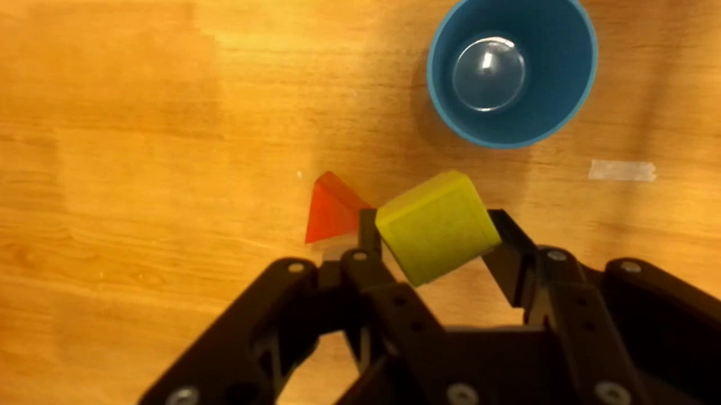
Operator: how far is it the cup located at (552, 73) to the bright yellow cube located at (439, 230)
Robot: Approximately 15.1 centimeters.
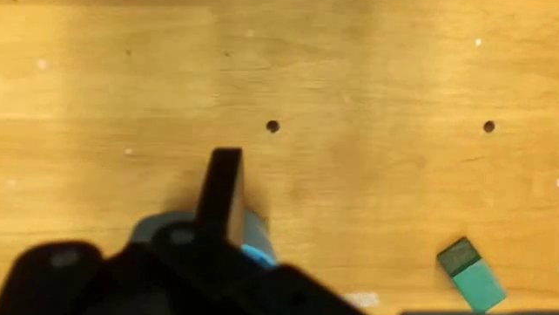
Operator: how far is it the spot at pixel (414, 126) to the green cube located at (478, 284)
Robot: Approximately 13.2 centimeters.
